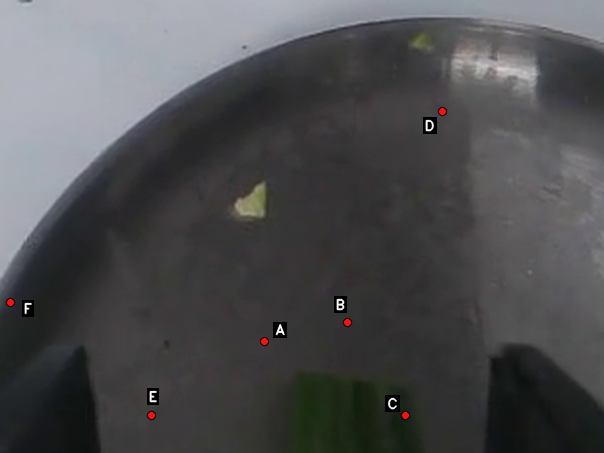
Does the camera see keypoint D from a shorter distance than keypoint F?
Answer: No
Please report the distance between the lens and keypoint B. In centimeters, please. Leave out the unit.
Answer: 24.4
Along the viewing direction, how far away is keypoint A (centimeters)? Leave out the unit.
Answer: 23.8
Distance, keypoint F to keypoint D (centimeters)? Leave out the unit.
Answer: 12.6
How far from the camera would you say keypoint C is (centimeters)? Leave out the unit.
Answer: 22.7
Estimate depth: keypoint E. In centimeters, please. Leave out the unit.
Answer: 22.7
